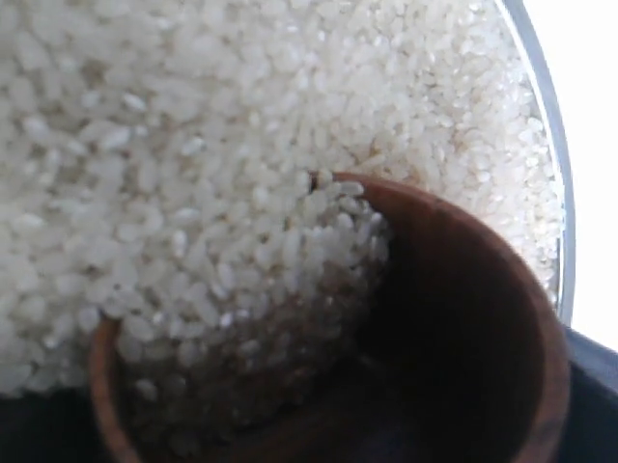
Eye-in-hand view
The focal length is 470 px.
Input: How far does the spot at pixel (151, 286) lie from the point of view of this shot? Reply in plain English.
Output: From the lens, the spot at pixel (151, 286) is about 8.3 cm away.
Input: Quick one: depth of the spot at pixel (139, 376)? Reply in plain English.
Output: Judging by eye, the spot at pixel (139, 376) is 8.4 cm from the camera.
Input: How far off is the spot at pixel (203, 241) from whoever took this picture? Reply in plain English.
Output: The range from the camera to the spot at pixel (203, 241) is 8.8 cm.
